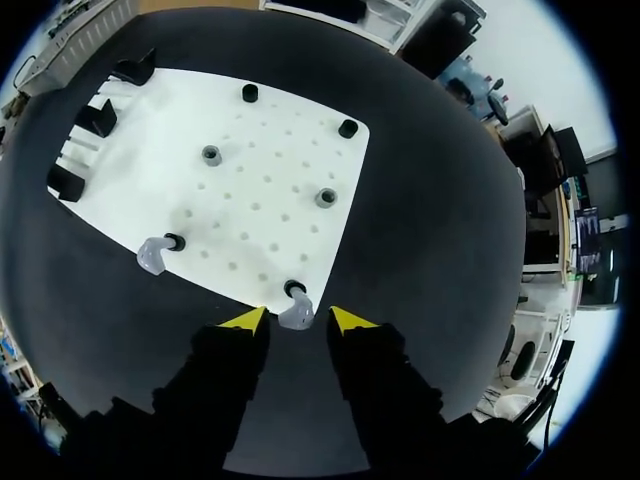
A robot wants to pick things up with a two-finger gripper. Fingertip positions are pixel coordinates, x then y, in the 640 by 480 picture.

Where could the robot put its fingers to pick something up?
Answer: [[161, 282], [177, 220]]

